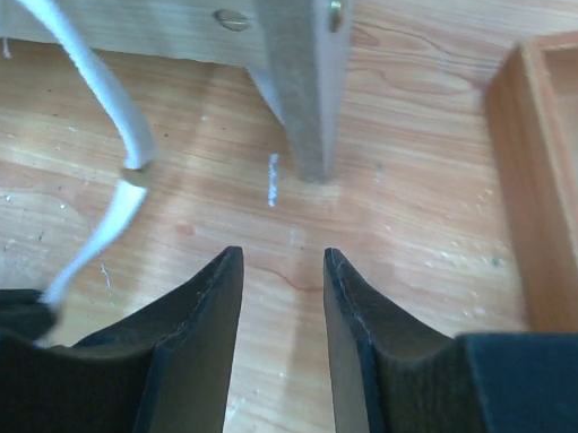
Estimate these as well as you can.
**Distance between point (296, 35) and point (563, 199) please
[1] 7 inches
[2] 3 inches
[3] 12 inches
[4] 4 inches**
4

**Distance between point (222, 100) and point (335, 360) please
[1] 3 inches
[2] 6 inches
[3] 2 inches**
2

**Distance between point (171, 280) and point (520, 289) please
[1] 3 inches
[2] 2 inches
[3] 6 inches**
3

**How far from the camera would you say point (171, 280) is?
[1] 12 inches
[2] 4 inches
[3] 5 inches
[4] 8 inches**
4

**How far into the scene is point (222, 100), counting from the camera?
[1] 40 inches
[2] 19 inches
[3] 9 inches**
3

